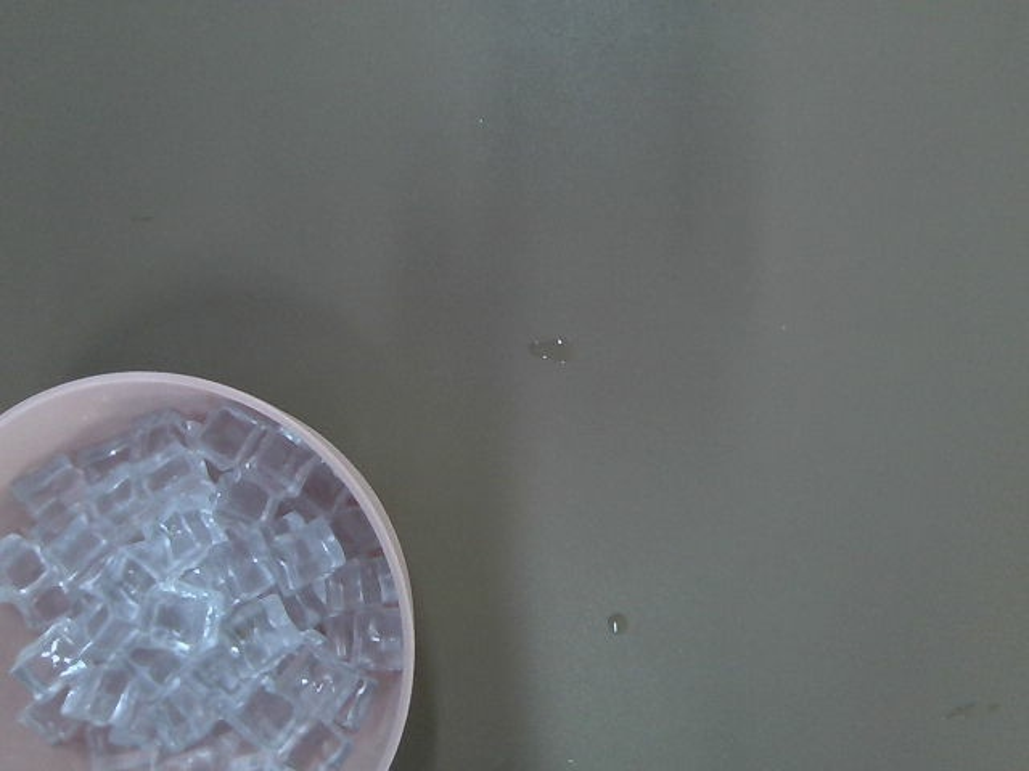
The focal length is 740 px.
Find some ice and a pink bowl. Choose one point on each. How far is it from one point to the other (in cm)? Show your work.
Ice: pixel (377, 625), depth ≈ 30.9 cm
Pink bowl: pixel (69, 416), depth ≈ 29.8 cm
Difference across the image ≈ 15.0 cm
Depth difference = 30.9 - 29.8 = 1.1 cm
Total distance = sqrt(difference across the image^2 + depth difference^2) = sqrt(15.0^2 + 1.1^2) = 15.0 cm
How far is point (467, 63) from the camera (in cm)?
36.3
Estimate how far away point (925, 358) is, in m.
0.349
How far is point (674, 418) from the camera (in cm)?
35.6
